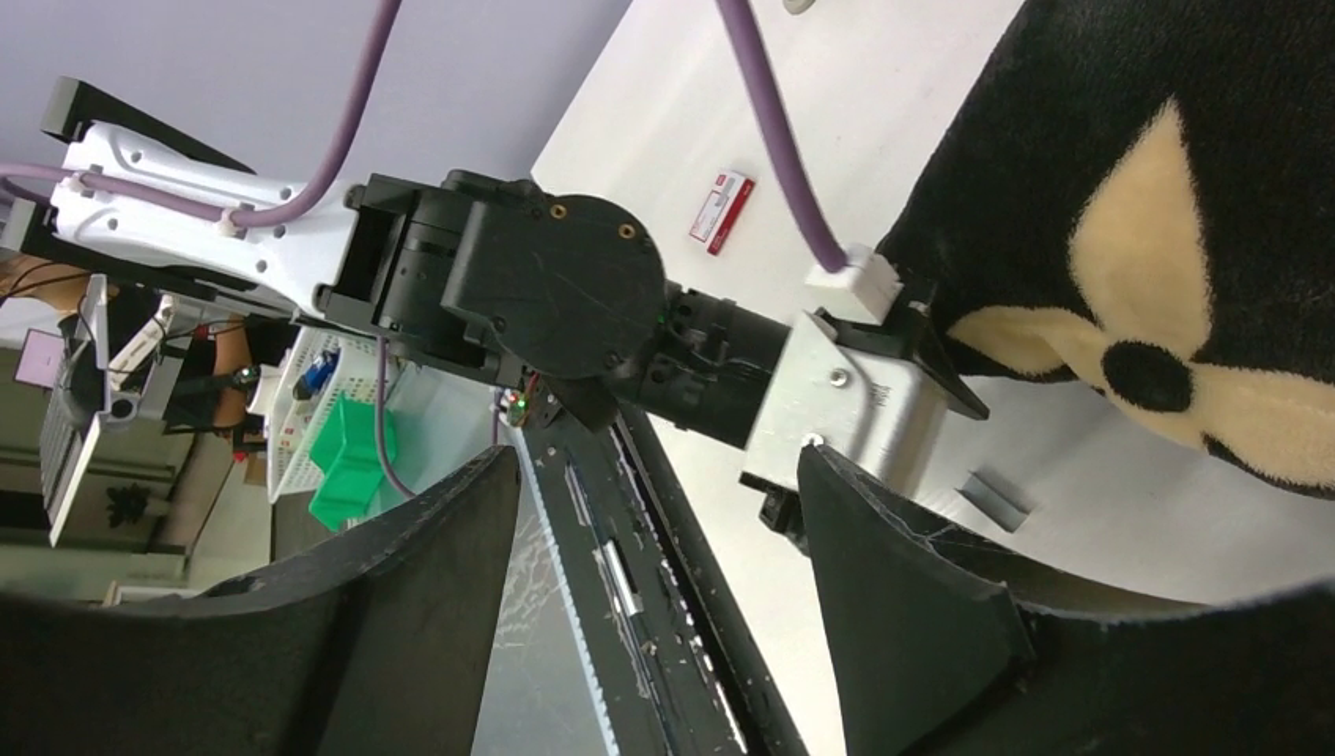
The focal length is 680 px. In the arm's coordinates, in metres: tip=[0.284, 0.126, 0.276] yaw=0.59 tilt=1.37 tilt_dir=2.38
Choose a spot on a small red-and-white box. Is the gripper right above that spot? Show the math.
Small red-and-white box: pixel (723, 211)
Spot straight below the gripper: (1072, 564)
Error right in the image ≈ -0.199 m
Error up in the image ≈ 0.299 m
Image right, in the arm's axes = (cos(yaw), sin(yaw)) = (cos(0.59), sin(0.59)) = (0.831, 0.556)
Image up, in the arm's axes = (-sin(yaw), cos(yaw)) = (-0.556, 0.831)
Move = error right × image right + error up × image up = -0.199 × (0.831, 0.556) + 0.299 × (-0.556, 0.831) = (-0.332, 0.138) m
Goal = tip + move = (0.284, 0.126) + (-0.332, 0.138) = (-0.048, 0.264) m
Distance to move = √((-0.332)² + 0.138²) = 0.360 m
Lined up (within 0.02 m)? 0.360 ≥ 0.02, so no
